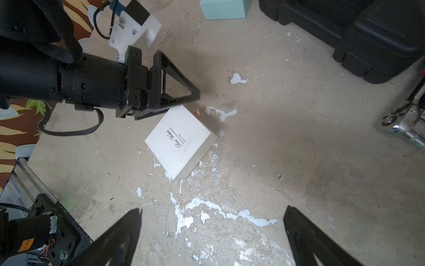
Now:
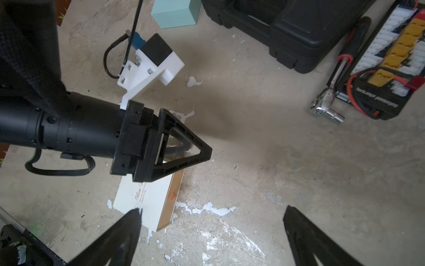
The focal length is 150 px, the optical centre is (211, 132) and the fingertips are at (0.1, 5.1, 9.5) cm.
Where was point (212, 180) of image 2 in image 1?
[251, 186]
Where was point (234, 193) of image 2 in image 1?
[277, 205]
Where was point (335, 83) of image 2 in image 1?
[420, 99]
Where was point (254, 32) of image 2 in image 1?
[320, 32]
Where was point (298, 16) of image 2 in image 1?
[390, 16]
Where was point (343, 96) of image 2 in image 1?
out of view
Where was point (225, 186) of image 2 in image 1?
[266, 195]
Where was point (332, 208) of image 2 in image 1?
[399, 243]
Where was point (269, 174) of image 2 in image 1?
[320, 191]
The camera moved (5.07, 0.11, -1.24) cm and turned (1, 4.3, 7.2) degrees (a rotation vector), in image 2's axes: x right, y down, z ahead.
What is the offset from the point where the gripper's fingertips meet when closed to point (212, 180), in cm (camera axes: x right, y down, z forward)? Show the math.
Same point in image 1: (251, 186)
Lens distortion: small
Without the rotation = (251, 186) rotated by (-1, -4.3, -7.2) degrees = (246, 183)
Parallax in x = 246 - 212 = 34 px
Pixels from centre = 246 - 211 = 35 px
Depth = (focal length * move right - pixels from centre * move ahead) / parallax = (150 * 5.07 - 35 * (-1.24)) / 34 = (760.5 - (-43.4)) / 34 = 803.9 / 34 = 23.6 cm
Right of the camera: about 0.2 cm
Down from the camera: about 7.1 cm
From the fingertips = (right, down, depth) - fingertips = (0.2, 7.1, 23.6) - (0.1, 5.1, 9.5) = (0.1, 2.0, 14.1) cm
Between the fingers? no
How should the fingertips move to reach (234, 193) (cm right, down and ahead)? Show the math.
Same point in image 1: (277, 205)
Lens distortion: small
Without the rotation = (277, 205) rotated by (-1, -4.3, -7.2) degrees = (273, 198)
Parallax in x = 273 - 234 = 39 px
Pixels from centre = 273 - 211 = 62 px
Depth = (focal length * move right - pixels from centre * move ahead) / parallax = (150 * 5.07 - 62 * (-1.24)) / 39 = (760.5 - (-76.88)) / 39 = 837.38 / 39 = 21.5 cm
Right of the camera: about 3.4 cm
Down from the camera: about 8.2 cm
From the fingertips = (right, down, depth) - fingertips = (3.4, 8.2, 21.5) - (0.1, 5.1, 9.5) = (3.3, 3.1, 12.0) cm
Between the fingers? no
